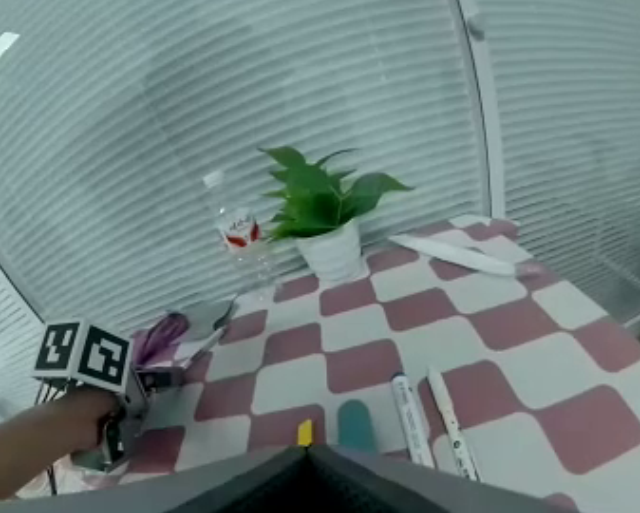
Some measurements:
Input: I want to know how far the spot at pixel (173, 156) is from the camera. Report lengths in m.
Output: 0.481 m, roughly.
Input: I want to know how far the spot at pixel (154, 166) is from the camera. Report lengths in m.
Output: 0.482 m, roughly.
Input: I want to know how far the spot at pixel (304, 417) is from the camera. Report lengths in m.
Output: 0.264 m, roughly.
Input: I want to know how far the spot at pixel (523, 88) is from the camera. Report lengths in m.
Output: 0.468 m, roughly.
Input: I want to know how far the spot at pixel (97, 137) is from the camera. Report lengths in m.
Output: 0.442 m, roughly.
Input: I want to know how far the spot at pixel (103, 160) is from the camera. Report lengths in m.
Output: 0.462 m, roughly.
